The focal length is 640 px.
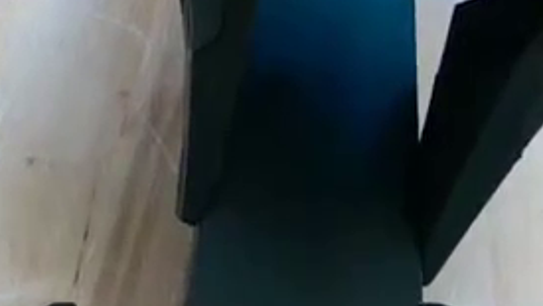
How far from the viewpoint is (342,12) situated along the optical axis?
7.61 inches

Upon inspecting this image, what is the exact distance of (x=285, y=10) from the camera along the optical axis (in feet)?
0.611

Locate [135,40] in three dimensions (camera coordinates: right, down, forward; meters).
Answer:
(-0.049, -0.040, 0.230)

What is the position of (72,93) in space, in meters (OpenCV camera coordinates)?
(-0.065, -0.020, 0.205)

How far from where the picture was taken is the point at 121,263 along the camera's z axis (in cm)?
17.6

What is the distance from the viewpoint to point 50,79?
0.672 feet

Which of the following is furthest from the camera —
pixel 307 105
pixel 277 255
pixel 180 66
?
pixel 180 66

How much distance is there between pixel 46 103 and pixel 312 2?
8.7cm

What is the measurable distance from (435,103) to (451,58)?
12 mm

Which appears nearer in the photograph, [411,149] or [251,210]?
[251,210]

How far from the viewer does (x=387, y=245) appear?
0.492ft

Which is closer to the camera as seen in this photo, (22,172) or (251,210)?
(251,210)

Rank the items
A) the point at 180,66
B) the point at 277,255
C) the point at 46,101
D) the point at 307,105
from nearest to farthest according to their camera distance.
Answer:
the point at 277,255
the point at 307,105
the point at 46,101
the point at 180,66

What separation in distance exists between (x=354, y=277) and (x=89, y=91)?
0.112 metres

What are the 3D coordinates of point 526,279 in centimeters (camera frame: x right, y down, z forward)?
(8.6, 4.4, 23.1)

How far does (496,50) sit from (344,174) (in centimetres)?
4.3

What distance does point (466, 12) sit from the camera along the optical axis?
0.175 meters

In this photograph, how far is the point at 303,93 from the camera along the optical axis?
0.170m

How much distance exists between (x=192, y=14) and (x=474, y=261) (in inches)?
5.57

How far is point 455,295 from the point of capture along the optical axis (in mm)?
215

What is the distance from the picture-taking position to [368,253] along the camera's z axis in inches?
5.79
